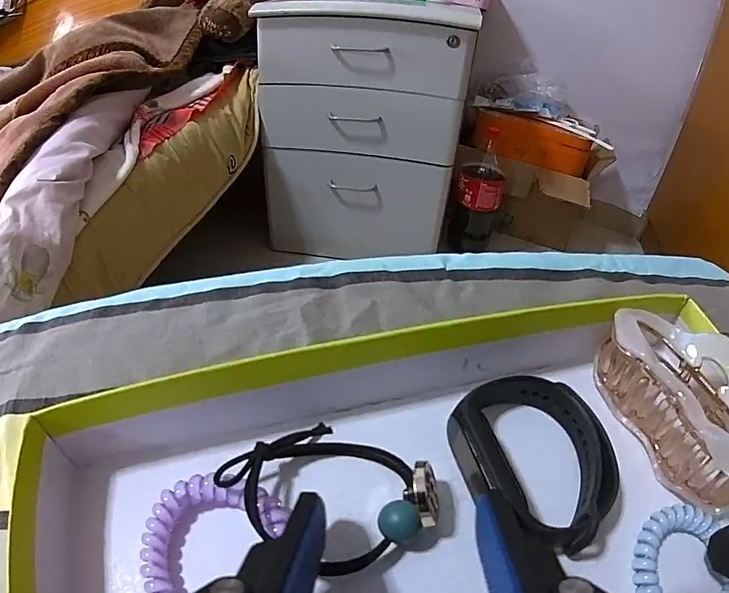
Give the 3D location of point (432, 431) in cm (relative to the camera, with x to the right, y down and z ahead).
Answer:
(2.4, 4.7, 15.3)

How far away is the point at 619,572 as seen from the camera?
111 mm

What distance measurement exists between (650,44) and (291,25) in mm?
928

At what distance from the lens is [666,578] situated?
4.23 inches

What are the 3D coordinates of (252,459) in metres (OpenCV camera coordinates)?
(-0.036, 0.050, 0.131)

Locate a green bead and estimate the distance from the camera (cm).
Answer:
(398,516), 11.5 cm

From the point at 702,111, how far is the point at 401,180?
840mm

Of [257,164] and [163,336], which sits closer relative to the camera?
[163,336]

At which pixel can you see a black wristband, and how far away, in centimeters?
[544,463], 14.4 centimeters

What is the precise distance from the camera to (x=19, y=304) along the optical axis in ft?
1.18

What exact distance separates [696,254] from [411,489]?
1082 mm

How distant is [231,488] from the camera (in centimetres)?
12.7

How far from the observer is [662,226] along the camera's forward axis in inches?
42.39

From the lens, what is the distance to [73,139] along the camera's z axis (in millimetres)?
491

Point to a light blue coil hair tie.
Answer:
[653,553]

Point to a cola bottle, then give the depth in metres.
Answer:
[479, 191], 0.956 metres

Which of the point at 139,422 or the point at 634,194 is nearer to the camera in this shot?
the point at 139,422

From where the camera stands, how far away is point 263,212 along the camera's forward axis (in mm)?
1165

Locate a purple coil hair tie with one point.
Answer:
(164, 543)

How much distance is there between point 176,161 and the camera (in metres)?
0.67

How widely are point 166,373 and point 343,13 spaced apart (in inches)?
28.94

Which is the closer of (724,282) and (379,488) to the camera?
(379,488)
